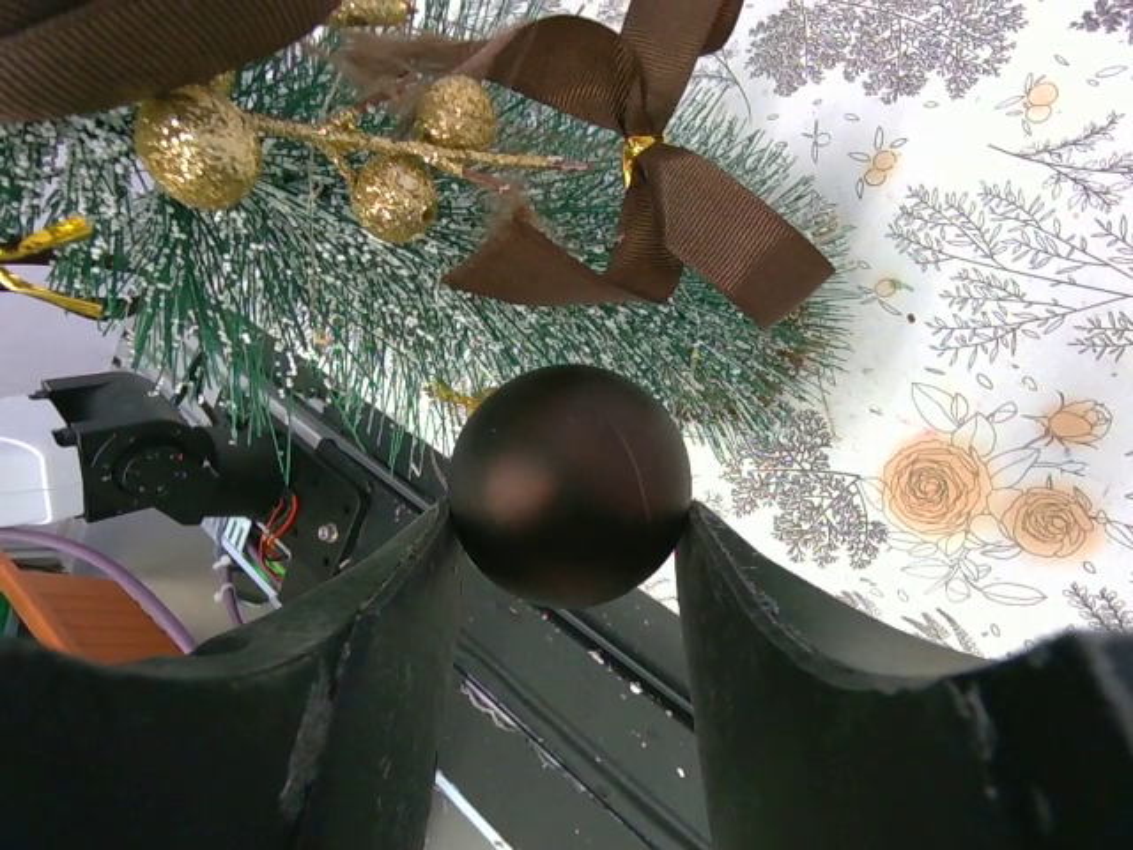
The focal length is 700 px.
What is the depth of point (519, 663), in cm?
38.9
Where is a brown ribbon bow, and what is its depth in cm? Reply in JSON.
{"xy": [691, 216], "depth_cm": 14.8}
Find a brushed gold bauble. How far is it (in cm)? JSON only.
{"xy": [454, 110], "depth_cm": 11.2}
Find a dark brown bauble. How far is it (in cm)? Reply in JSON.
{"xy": [569, 477], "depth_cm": 12.3}
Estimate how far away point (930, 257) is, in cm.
29.5
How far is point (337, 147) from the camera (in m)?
0.107
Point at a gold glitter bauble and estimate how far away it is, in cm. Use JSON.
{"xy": [195, 142], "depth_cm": 8.6}
